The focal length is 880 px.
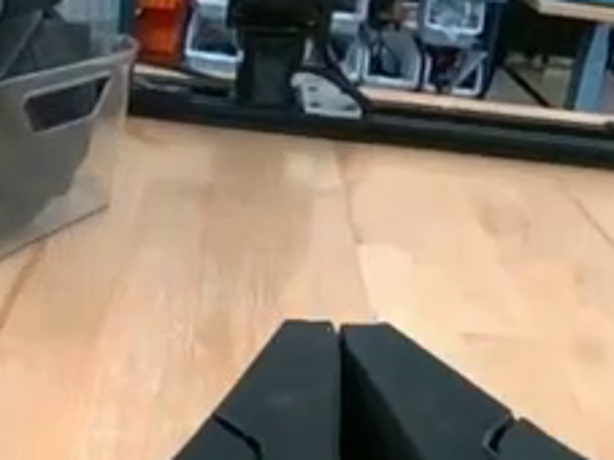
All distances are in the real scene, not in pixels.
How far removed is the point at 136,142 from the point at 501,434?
0.647 meters

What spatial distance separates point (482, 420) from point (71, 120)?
0.450m

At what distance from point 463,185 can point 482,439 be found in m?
0.652

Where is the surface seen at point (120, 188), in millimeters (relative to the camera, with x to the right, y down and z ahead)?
(-132, -30, 606)

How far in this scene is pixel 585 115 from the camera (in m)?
0.949

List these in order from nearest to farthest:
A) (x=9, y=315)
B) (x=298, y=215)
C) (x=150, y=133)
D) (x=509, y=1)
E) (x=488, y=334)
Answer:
1. (x=9, y=315)
2. (x=488, y=334)
3. (x=298, y=215)
4. (x=150, y=133)
5. (x=509, y=1)

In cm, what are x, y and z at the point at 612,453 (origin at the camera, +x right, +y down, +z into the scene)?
(13.6, 9.9, 40.5)

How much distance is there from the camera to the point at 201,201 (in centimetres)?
60.1

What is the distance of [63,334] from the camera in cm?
42.7

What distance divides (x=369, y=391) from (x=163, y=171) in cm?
57.6

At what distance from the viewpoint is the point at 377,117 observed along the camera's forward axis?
783mm

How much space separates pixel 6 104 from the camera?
0.441 meters

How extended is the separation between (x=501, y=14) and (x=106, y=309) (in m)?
2.332

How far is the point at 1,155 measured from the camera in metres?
0.460

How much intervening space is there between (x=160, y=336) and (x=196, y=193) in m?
0.195

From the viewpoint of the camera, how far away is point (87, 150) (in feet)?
1.740

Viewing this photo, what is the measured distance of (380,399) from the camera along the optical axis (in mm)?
82

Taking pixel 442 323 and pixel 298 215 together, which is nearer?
pixel 442 323

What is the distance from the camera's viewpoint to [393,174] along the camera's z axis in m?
0.710

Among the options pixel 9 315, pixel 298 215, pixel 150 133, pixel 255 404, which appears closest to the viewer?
pixel 255 404

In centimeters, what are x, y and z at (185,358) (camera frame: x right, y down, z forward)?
(-6.0, 6.2, 42.3)

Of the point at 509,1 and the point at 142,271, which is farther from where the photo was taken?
the point at 509,1

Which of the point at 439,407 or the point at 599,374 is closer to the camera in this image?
the point at 439,407
